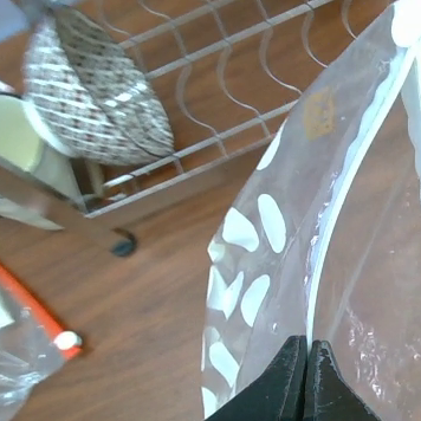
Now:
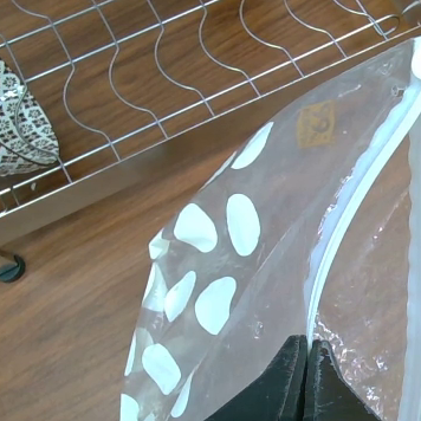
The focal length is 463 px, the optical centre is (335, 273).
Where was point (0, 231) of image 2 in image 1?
[122, 213]
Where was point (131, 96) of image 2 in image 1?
[236, 90]
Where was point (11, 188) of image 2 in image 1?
[131, 175]
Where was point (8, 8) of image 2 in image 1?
[134, 6]
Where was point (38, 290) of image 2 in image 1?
[146, 265]
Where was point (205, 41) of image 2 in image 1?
[306, 39]
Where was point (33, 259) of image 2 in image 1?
[143, 238]
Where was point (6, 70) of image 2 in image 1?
[130, 66]
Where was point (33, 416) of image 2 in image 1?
[137, 377]
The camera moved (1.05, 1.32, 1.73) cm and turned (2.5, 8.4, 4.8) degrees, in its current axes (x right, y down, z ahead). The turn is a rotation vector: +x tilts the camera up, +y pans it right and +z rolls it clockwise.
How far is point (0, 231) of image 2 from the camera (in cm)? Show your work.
In image 1: (122, 213)
Lens distortion: too large to triangulate
Depth by eye ≈ 30.5 cm
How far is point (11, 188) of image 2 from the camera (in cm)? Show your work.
In image 1: (131, 175)
Lens distortion: too large to triangulate
Depth by eye ≈ 35.0 cm
